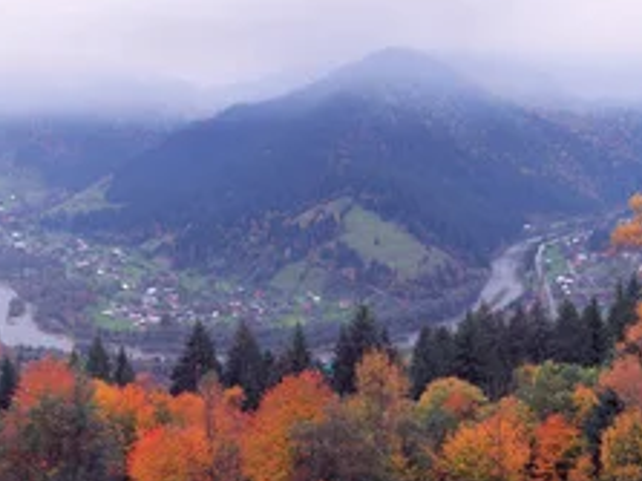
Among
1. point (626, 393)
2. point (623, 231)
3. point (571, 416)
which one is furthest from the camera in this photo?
point (571, 416)

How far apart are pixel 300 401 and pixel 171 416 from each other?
1221cm

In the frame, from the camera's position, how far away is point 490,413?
63.0 m

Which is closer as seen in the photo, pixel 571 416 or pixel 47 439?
pixel 47 439

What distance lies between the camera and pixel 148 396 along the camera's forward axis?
74731 millimetres

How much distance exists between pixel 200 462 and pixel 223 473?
2.12m

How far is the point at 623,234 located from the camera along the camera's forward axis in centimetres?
4167

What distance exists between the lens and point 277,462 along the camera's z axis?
5407 cm

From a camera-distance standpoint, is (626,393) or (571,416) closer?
(626,393)

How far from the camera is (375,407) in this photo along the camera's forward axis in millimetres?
58078

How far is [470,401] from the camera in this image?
224ft

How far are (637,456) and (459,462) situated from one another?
9771mm

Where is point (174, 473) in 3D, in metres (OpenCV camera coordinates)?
(-8.34, 13.12, 52.54)

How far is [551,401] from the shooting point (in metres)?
62.5

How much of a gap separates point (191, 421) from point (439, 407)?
17.4 meters

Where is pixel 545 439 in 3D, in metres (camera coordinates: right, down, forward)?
(13.43, 12.03, 58.64)

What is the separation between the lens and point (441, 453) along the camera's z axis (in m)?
58.8

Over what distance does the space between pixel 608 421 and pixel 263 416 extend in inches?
828

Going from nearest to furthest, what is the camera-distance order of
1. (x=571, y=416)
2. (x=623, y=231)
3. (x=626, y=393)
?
(x=623, y=231) < (x=626, y=393) < (x=571, y=416)

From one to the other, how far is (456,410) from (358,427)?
18676 millimetres

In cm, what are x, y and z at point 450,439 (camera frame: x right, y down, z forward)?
(769, 1202, 5805)

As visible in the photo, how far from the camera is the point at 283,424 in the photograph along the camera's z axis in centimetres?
5620

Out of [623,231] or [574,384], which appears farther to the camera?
[574,384]
